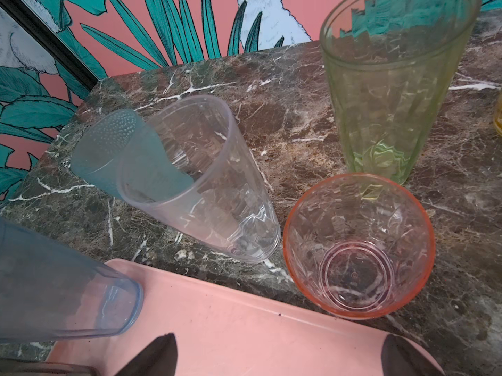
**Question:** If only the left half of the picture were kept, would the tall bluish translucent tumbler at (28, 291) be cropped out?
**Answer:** no

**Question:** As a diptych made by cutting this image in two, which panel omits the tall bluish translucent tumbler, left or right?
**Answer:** right

